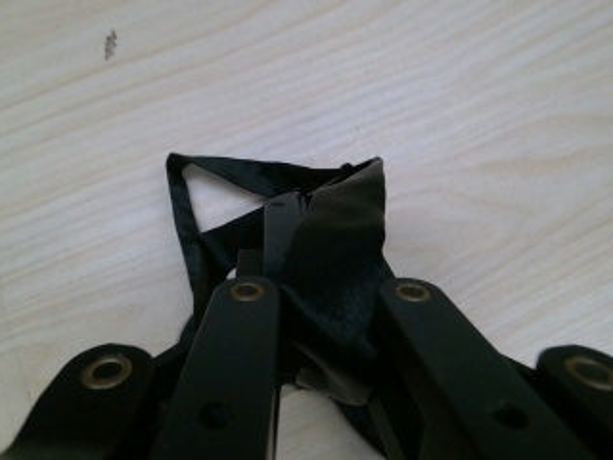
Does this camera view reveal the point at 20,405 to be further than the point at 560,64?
No

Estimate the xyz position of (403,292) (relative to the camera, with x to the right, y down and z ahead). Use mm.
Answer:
(19, 12, 83)

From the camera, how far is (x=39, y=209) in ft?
0.564

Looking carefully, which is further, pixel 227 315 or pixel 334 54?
pixel 334 54

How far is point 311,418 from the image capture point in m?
0.151

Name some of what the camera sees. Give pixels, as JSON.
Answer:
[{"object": "black bow tie", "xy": [294, 238]}]

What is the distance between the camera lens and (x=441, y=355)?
0.210 ft

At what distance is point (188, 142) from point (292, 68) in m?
0.057

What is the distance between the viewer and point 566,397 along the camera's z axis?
0.061m

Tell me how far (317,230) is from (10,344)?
0.145 metres

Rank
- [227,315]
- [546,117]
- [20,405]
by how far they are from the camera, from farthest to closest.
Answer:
[546,117] → [20,405] → [227,315]

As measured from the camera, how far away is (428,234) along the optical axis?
0.167m

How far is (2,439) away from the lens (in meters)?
0.150

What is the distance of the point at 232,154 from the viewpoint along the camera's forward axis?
17.6cm

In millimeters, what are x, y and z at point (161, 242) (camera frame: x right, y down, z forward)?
(-60, 5, 167)

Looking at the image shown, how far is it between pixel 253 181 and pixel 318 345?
0.331 ft

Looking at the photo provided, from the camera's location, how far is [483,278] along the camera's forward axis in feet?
0.532
